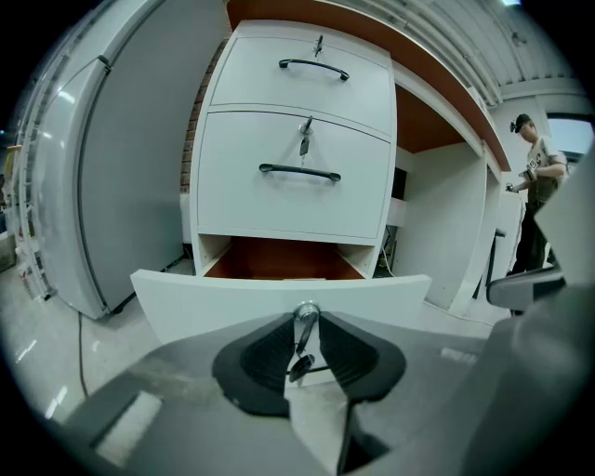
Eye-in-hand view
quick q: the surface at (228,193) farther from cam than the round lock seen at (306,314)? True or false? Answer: true
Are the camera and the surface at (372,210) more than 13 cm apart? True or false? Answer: true
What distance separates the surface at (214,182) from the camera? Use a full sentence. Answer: The surface at (214,182) has a depth from the camera of 17.1 cm.
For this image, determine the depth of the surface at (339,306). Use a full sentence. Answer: The distance between the lens and the surface at (339,306) is 11.8 cm.
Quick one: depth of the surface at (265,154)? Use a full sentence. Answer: From the lens, the surface at (265,154) is about 17.3 cm away.
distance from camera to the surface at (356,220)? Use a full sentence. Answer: The photo places the surface at (356,220) at a depth of 21.9 cm.
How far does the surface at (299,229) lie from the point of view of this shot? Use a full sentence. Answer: From the viewpoint of this photo, the surface at (299,229) is 21.0 cm away.
